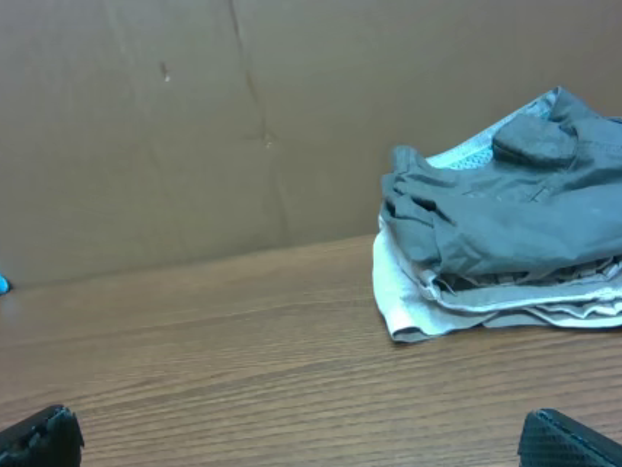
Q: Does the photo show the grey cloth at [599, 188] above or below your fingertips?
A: above
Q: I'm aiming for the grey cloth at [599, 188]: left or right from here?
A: right
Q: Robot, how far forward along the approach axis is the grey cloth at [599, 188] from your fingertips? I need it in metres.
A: 0.327 m
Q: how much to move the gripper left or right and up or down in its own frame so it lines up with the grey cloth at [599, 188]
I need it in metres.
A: right: 0.259 m, then down: 0.041 m
